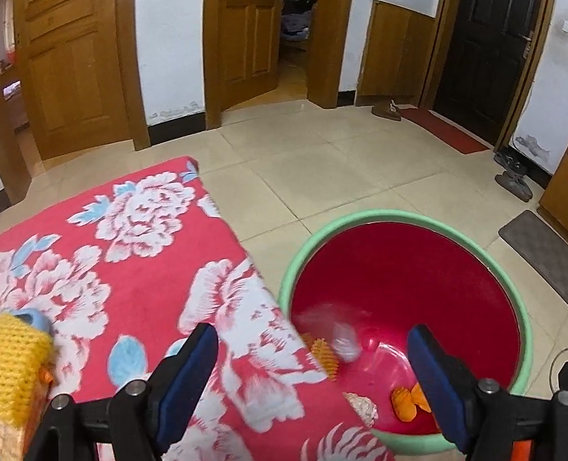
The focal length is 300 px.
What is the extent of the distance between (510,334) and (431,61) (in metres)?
2.619

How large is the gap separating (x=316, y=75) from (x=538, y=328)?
6.920 feet

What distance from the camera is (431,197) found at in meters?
1.263

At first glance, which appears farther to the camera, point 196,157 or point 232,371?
point 196,157

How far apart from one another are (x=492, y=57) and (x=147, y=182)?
8.401 ft

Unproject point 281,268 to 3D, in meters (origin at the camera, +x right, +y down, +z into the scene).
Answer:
(-0.007, 0.120, 0.937)

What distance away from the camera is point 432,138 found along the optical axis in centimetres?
180.8

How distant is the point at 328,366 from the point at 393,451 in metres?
0.249

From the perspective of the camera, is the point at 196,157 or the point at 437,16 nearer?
the point at 196,157

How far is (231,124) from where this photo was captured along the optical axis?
1763mm

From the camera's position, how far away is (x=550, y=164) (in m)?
1.386

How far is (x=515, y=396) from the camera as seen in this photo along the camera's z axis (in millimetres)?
55

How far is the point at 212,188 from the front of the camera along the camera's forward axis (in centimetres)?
125.5

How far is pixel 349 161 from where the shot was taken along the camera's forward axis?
1461 millimetres

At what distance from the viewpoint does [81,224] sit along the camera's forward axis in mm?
268

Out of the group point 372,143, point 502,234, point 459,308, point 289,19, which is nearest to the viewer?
point 459,308

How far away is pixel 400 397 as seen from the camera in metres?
0.357

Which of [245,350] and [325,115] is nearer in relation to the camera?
[245,350]

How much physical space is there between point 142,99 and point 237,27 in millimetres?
839

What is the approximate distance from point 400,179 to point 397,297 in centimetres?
112.8

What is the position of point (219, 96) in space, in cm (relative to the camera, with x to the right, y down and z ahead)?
(-39.9, -80.0, 161.0)

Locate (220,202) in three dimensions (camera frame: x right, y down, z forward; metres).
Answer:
(-0.259, -0.116, 1.186)

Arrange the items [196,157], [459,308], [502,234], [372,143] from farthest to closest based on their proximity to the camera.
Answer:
1. [372,143]
2. [196,157]
3. [502,234]
4. [459,308]
